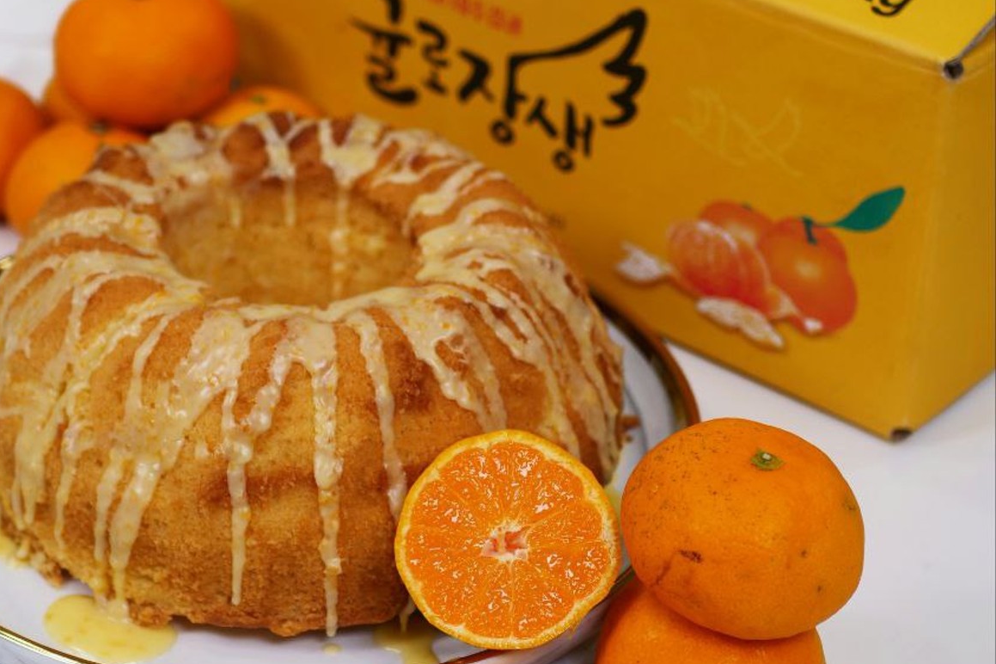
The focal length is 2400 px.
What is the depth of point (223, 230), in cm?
84.3
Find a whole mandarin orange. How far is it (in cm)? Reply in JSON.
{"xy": [744, 529], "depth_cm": 67.1}
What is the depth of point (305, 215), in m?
0.848
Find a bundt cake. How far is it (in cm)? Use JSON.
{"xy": [269, 365], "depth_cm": 74.2}
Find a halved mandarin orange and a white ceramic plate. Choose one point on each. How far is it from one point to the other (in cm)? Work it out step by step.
Halved mandarin orange: at (506, 542), depth ≈ 70.0 cm
White ceramic plate: at (198, 655), depth ≈ 75.1 cm
Difference across the image ≈ 10.3 cm
Depth difference = 75.1 - 70.0 = 5.1 cm
Total distance = sqrt(difference across the image^2 + depth difference^2) = sqrt(10.3^2 + 5.1^2) = 11.5 cm
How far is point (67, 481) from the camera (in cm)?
75.5
